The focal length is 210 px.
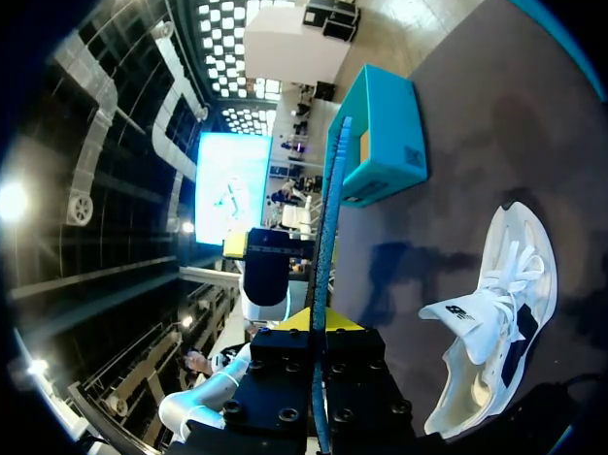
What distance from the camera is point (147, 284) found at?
4.22 metres

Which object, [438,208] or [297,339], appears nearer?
[297,339]

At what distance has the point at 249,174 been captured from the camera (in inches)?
63.42

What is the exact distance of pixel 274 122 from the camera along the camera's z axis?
591.2cm

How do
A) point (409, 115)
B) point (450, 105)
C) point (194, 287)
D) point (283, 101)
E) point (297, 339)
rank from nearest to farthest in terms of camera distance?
point (297, 339) → point (450, 105) → point (409, 115) → point (283, 101) → point (194, 287)

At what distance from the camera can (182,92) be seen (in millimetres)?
4336

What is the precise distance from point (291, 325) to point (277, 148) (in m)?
6.61

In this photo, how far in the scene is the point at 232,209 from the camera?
171.1 centimetres

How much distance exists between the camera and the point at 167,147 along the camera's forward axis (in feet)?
14.82

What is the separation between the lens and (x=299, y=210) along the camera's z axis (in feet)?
10.00

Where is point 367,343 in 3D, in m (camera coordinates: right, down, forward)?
(0.025, 0.047, 0.069)

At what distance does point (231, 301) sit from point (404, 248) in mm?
7067

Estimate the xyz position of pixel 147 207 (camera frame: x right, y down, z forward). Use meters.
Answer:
(-4.115, -0.562, 4.177)

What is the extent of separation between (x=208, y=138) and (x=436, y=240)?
67.27 inches

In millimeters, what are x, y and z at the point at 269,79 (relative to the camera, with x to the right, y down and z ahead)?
(-1069, -4269, 4699)

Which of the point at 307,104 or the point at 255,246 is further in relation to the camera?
the point at 307,104

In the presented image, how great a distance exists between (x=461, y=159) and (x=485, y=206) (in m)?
0.10

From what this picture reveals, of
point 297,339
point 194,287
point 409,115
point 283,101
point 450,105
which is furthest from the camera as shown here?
point 194,287

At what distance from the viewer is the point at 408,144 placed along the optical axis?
14.01 inches

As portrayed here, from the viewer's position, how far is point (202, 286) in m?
6.53

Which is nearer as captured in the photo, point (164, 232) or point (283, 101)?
point (164, 232)

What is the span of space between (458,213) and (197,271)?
6.65 m

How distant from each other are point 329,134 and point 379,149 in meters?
0.39
